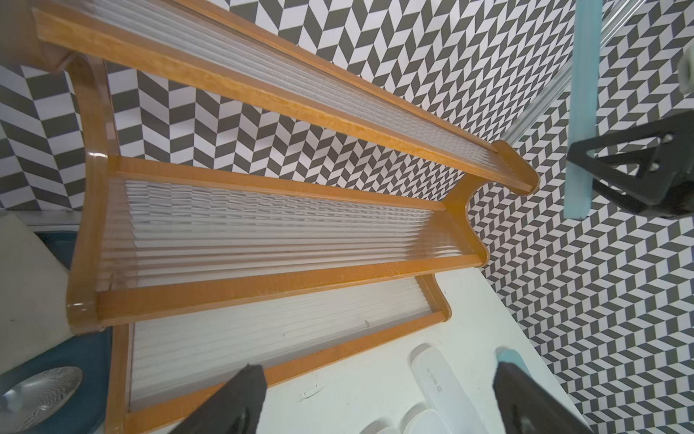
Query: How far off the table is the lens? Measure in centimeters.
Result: 35.4 centimetres.
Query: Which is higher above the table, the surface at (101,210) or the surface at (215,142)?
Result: The surface at (101,210).
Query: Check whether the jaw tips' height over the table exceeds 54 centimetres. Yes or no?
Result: No.
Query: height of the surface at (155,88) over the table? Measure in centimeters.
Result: 14.8 centimetres.
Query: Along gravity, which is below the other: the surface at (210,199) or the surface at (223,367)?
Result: The surface at (223,367).
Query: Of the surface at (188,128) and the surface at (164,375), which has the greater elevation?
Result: The surface at (188,128).
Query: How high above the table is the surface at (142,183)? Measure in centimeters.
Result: 14.0 centimetres.
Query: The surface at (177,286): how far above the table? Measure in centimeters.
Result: 15.1 centimetres.
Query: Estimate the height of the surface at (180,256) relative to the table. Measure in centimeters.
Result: 14.4 centimetres.
